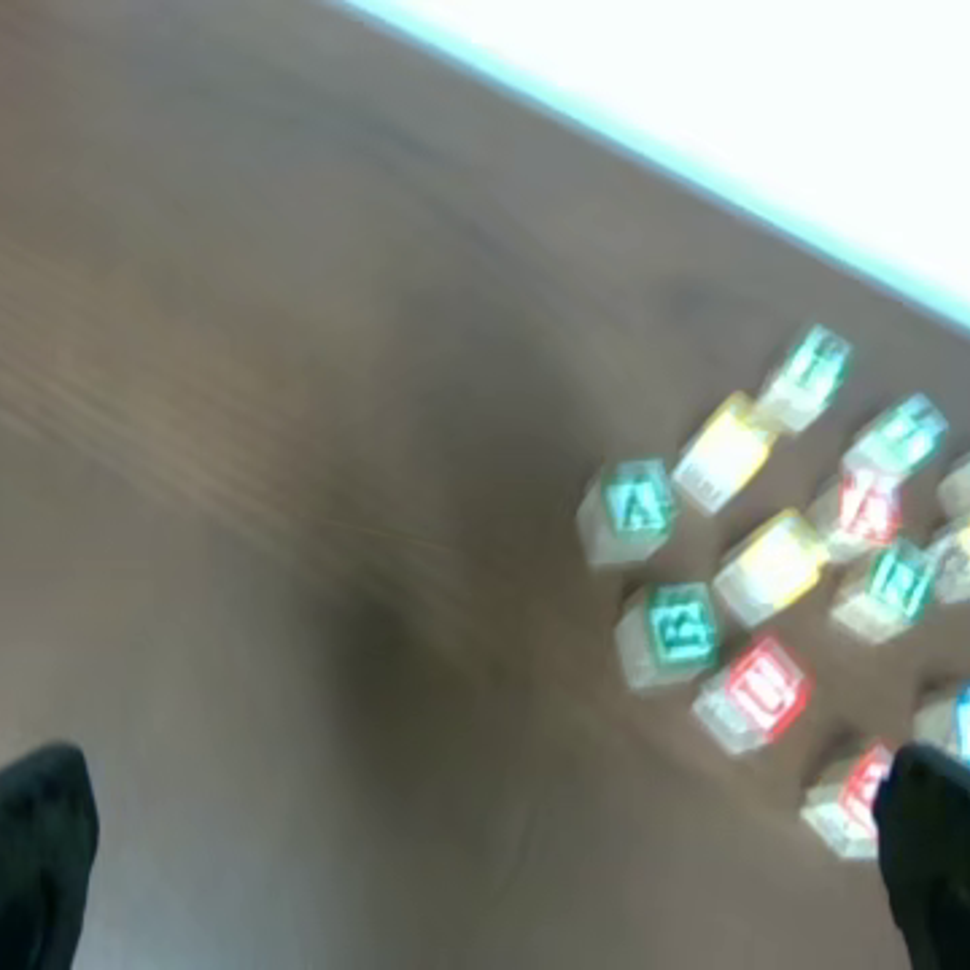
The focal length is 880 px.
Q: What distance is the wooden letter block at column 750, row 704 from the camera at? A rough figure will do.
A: About 14 in
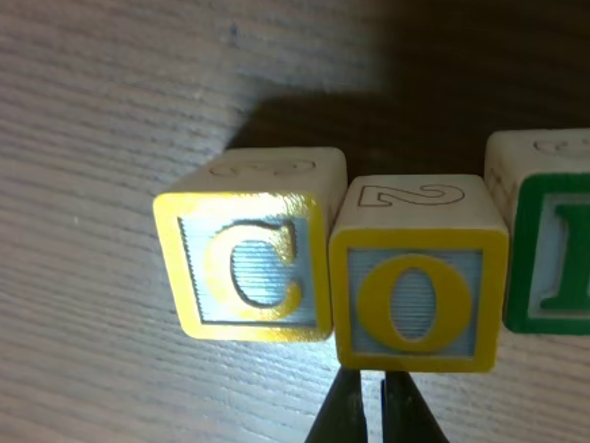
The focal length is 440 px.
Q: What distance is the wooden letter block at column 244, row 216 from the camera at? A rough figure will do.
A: About 3 in
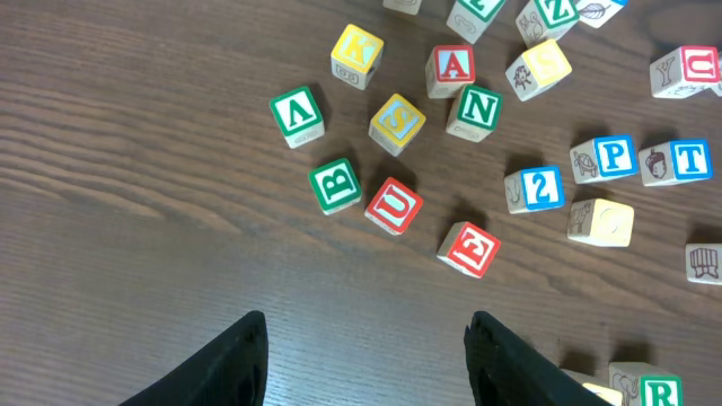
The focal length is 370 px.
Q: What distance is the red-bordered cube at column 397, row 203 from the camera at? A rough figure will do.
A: About 10 in
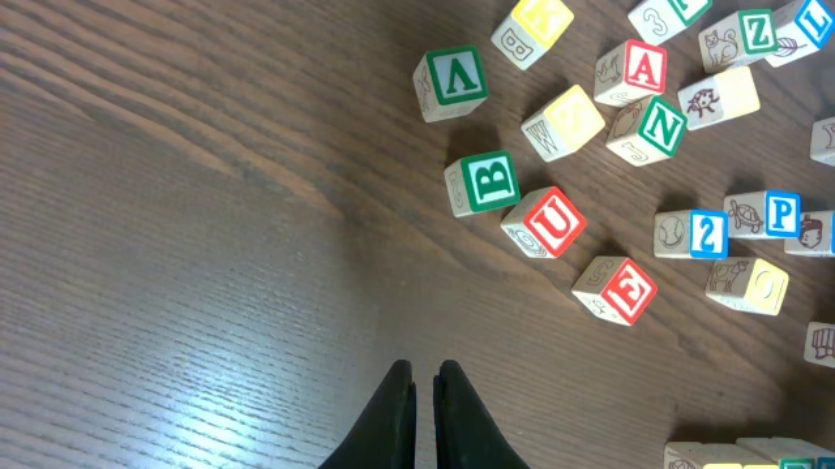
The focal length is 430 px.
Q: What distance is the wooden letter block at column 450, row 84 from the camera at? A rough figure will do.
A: About 9 in
